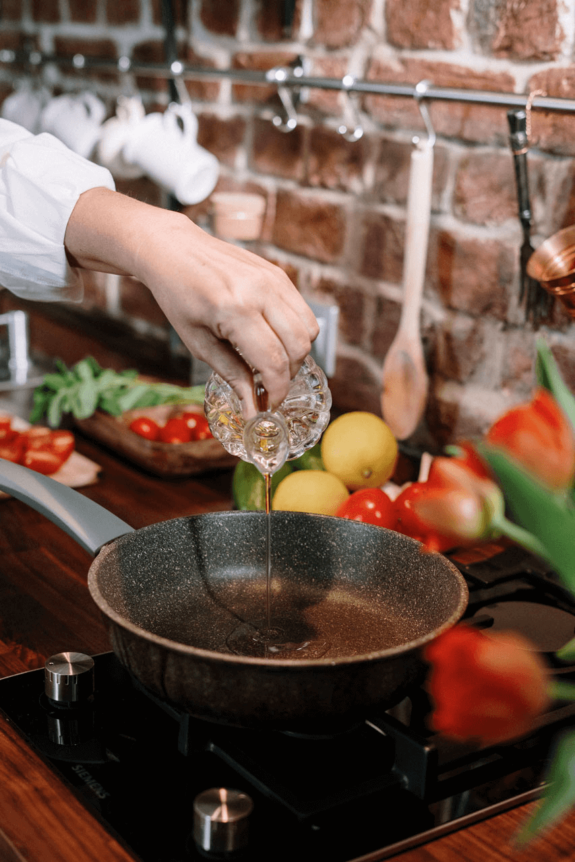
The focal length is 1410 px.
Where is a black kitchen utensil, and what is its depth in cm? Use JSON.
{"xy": [528, 283], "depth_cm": 125.3}
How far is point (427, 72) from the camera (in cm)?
131.6
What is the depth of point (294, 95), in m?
1.485
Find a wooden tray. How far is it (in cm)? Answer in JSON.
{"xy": [154, 449], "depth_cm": 133.4}
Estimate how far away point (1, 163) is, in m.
1.080
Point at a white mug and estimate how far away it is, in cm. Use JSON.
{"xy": [172, 154], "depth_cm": 150.1}
